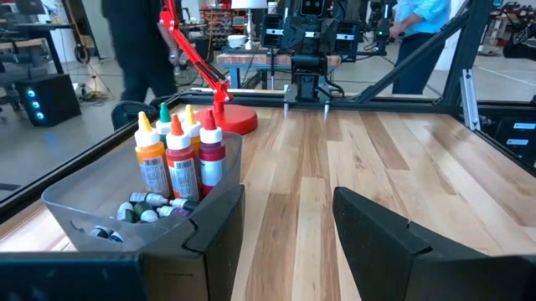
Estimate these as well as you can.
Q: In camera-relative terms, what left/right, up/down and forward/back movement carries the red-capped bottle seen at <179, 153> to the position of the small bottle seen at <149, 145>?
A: 4 cm left, 1 cm up, 0 cm forward
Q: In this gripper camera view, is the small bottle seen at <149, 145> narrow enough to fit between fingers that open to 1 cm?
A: no
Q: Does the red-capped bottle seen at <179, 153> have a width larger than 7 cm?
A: no
